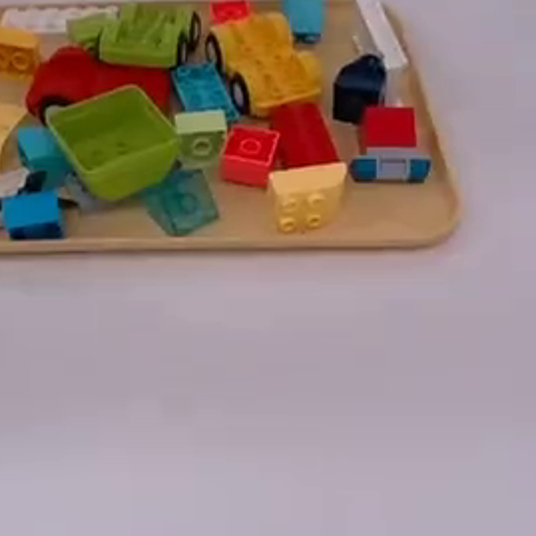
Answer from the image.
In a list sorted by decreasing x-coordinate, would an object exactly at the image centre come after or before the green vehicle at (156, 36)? before
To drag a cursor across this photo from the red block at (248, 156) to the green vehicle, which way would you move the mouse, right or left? left
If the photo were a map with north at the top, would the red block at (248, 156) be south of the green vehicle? yes
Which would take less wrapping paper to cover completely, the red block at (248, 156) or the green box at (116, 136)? the red block
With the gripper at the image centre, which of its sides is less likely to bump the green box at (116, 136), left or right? right
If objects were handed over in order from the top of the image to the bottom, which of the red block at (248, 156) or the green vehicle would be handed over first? the green vehicle
